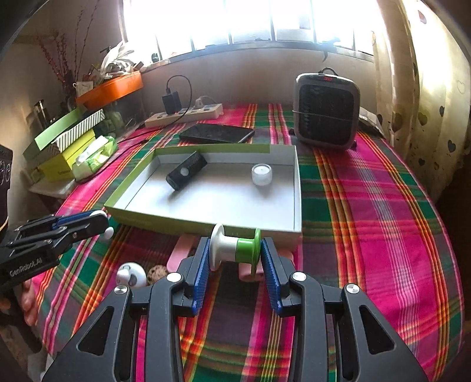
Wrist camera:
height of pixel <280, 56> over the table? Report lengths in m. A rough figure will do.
approx. 0.16 meters

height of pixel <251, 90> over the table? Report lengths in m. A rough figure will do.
approx. 0.04 meters

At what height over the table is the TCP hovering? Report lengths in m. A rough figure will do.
approx. 0.05 meters

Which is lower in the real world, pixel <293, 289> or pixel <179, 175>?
pixel <179, 175>

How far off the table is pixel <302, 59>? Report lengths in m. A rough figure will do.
approx. 0.15 meters

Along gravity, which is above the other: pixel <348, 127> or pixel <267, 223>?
pixel <348, 127>

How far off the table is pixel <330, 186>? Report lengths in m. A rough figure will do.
approx. 0.00 meters

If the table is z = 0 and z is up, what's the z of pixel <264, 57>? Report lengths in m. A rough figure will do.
approx. 0.16 meters

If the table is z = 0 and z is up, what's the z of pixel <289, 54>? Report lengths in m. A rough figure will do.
approx. 0.17 meters

